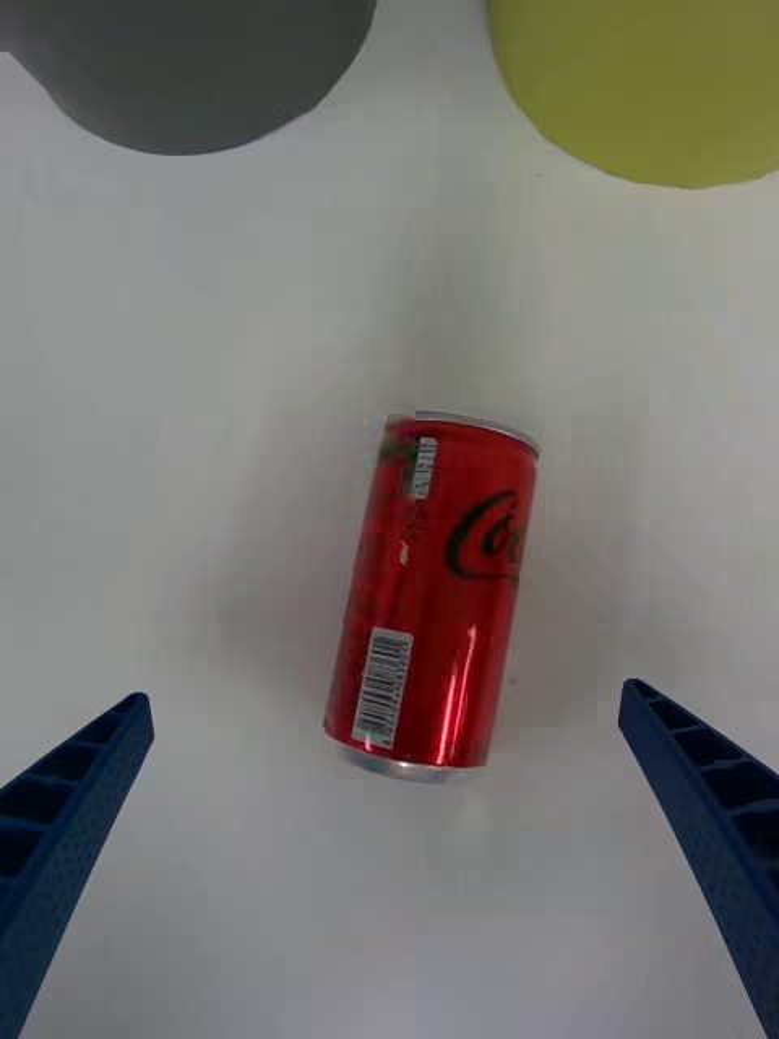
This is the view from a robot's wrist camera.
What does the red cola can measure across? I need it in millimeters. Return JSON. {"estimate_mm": 51}
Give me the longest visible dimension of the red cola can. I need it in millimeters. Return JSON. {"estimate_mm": 105}
